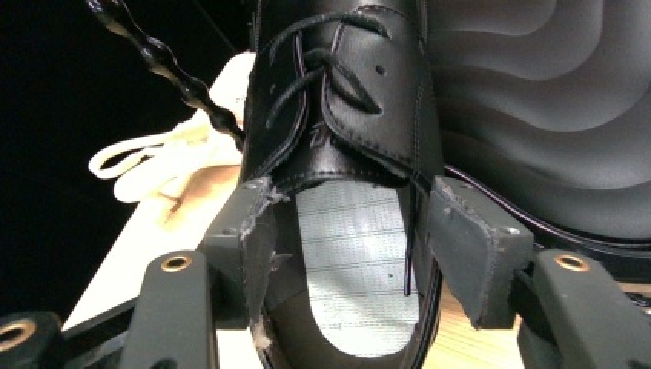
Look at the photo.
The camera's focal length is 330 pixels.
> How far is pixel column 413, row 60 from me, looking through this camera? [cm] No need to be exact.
Estimated at 13 centimeters.
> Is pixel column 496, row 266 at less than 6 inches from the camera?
Yes.
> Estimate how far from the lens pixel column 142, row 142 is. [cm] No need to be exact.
Estimated at 36 centimeters.
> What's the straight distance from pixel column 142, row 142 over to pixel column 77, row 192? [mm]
I'd say 617 millimeters.
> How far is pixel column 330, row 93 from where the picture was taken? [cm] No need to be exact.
Looks like 10 centimeters.
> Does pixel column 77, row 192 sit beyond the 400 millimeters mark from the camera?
Yes.
